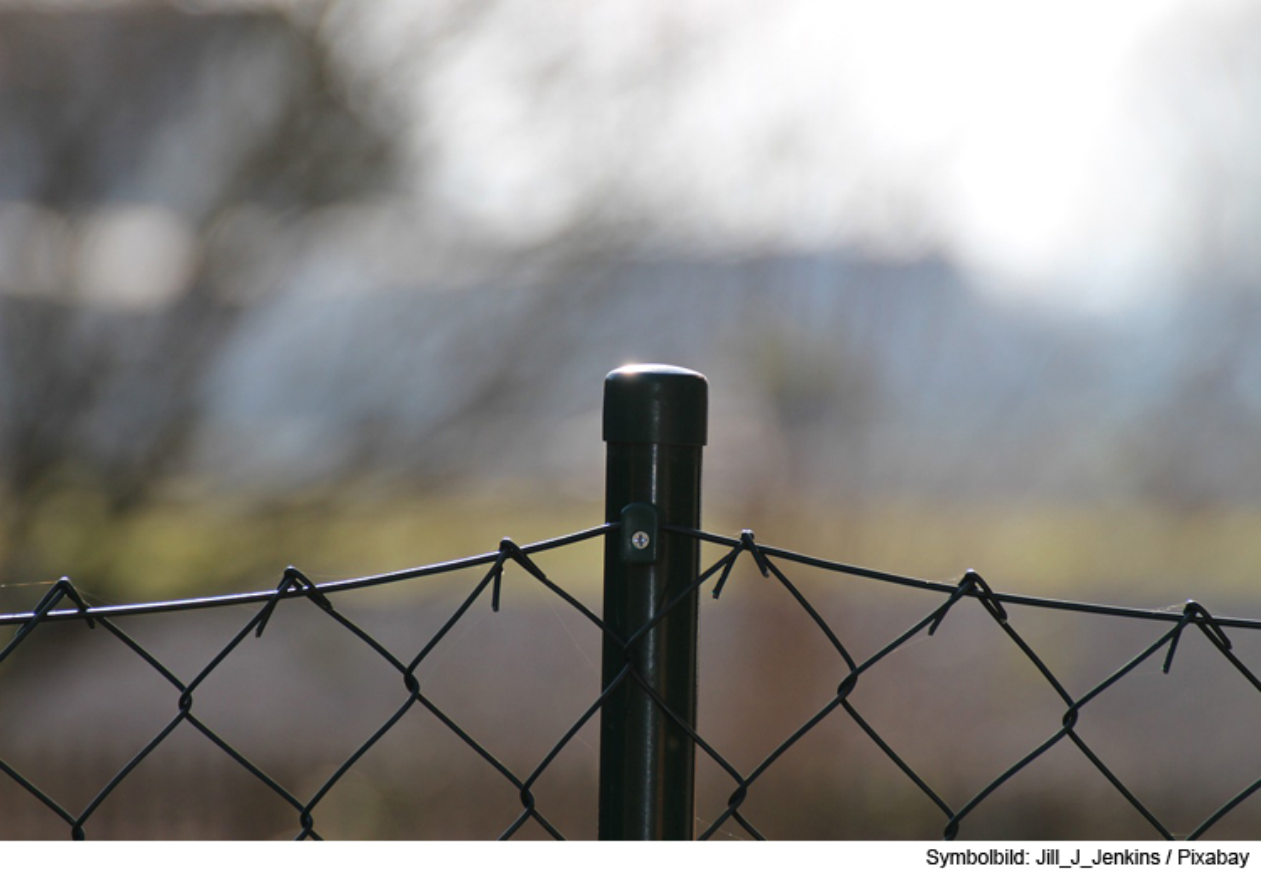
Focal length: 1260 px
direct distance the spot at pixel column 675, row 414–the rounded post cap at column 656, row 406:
8 millimeters.
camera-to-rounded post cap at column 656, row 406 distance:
468 millimeters.
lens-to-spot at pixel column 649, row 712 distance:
472 millimeters.
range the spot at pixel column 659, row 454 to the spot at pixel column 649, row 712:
96 millimeters.
